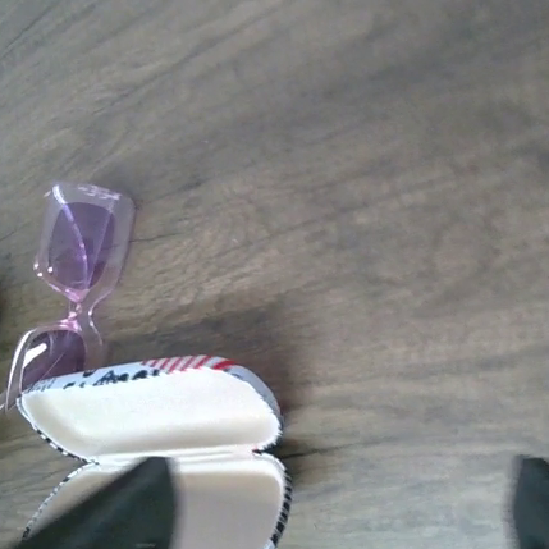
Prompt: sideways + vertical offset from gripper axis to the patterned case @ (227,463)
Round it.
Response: Left by 2 inches, then down by 4 inches.

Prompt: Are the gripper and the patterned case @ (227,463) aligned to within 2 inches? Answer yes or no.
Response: No.

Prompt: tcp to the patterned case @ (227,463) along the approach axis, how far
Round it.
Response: About 5 inches.

